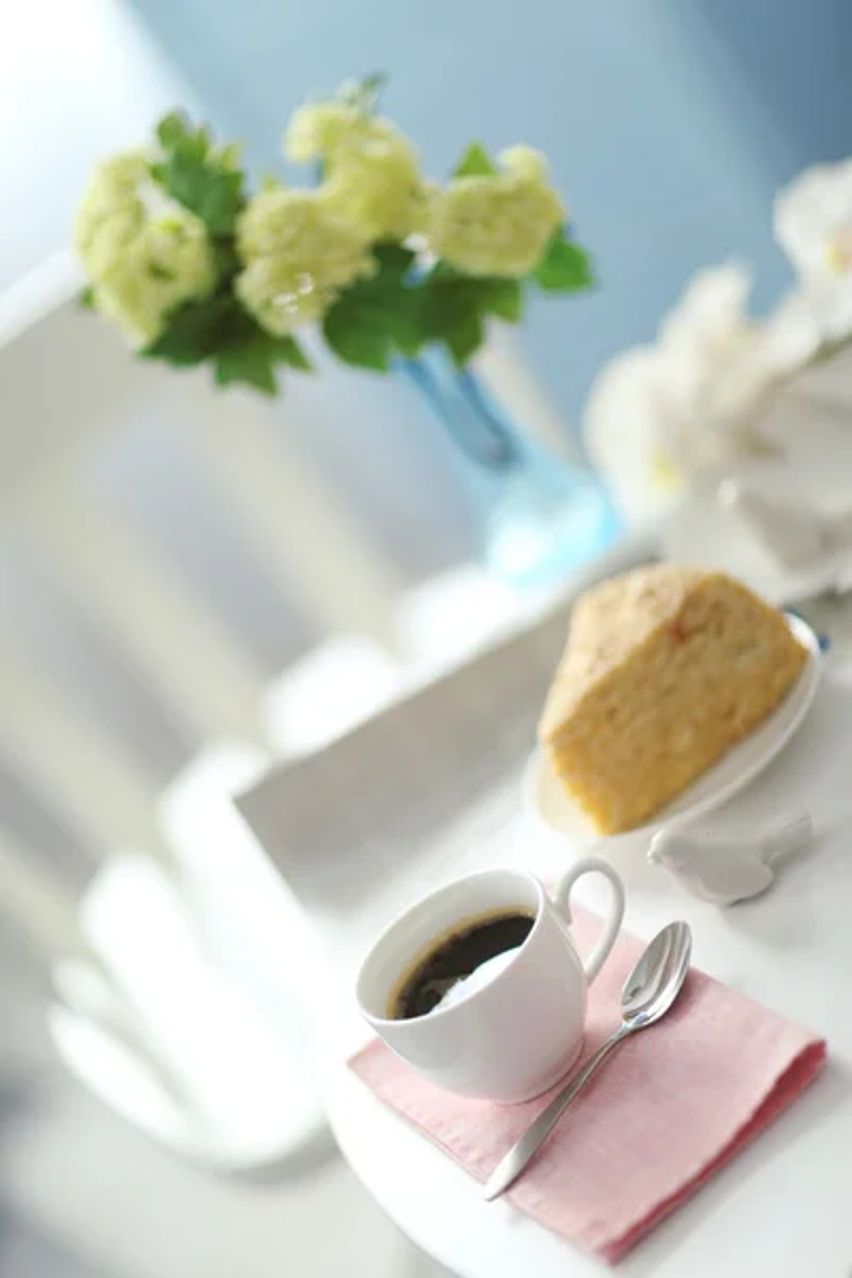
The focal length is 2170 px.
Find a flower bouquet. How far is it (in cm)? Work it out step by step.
Pixel: (352, 286)
Opposite edges: (113, 158), (612, 516)
Size in pixels = √((612 − 113)² + (516 − 158)²) = 614 px
True size ≈ 33.8 cm
Depth = focal length × true size / size in pixels = 2170 × 33.8 / 614 = 119.5 cm
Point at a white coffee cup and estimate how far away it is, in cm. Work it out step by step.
Pixel: (510, 1004)
Opposite edges: (407, 1061), (618, 878)
Size in pixels = √((618 − 407)² + (1061 − 878)²) = 279 px
True size ≈ 10.7 cm
Depth = focal length × true size / size in pixels = 2170 × 10.7 / 279 = 83.2 cm
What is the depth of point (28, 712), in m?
1.62
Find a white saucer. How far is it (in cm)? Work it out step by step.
Pixel: (703, 787)
Opposite edges: (550, 827), (812, 699)
Size in pixels = √((812 − 550)² + (827 − 699)²) = 292 px
True size ≈ 12.9 cm
Depth = focal length × true size / size in pixels = 2170 × 12.9 / 292 = 95.9 cm
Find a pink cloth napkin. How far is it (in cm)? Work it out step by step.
Pixel: (627, 1106)
Opposite edges: (448, 1153), (823, 1055)
Size in pixels = √((823 − 448)² + (1153 − 1055)²) = 388 px
True size ≈ 14.4 cm
Depth = focal length × true size / size in pixels = 2170 × 14.4 / 388 = 80.5 cm
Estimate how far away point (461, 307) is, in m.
1.22
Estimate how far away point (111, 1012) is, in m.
1.49
